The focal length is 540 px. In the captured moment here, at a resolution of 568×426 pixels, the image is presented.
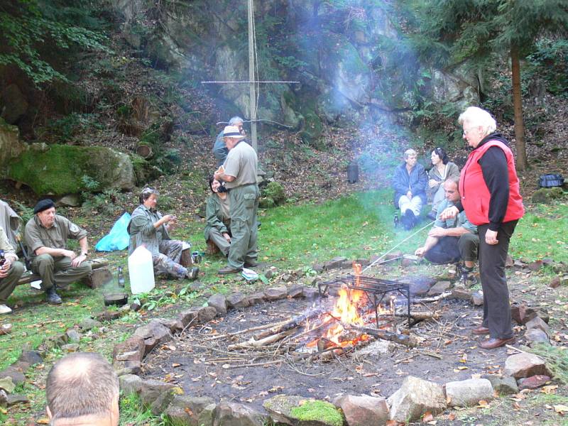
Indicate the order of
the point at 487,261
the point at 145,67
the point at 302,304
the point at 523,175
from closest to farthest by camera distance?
1. the point at 487,261
2. the point at 302,304
3. the point at 523,175
4. the point at 145,67

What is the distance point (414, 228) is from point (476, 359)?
5.10 meters

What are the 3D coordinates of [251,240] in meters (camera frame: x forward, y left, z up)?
(7.65, 0.46, -0.39)

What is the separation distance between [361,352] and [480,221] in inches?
56.1

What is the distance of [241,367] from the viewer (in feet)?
14.0

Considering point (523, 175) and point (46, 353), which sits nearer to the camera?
point (46, 353)

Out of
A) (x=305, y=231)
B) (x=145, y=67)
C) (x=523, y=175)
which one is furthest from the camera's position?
(x=145, y=67)

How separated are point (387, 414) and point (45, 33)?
11.7 metres

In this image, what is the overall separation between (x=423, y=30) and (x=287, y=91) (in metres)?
5.45

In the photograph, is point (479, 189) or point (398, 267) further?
point (398, 267)

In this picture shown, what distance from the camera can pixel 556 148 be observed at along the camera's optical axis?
539 inches

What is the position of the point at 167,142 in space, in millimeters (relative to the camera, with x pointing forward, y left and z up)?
(14742, 3214, 1944)

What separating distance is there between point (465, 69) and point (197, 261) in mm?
8459

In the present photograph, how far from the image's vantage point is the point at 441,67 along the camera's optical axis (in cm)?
1644

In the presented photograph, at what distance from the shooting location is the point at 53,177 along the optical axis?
1174 centimetres

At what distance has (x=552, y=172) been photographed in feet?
38.7

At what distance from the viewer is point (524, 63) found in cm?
1700

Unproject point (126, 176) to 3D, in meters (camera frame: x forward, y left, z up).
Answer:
(12.38, 3.63, 0.85)

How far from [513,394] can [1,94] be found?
43.8ft

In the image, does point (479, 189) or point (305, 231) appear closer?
point (479, 189)

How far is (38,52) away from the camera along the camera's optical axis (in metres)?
13.0

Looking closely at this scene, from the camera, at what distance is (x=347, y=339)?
14.9 feet

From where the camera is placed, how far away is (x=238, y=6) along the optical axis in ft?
53.0
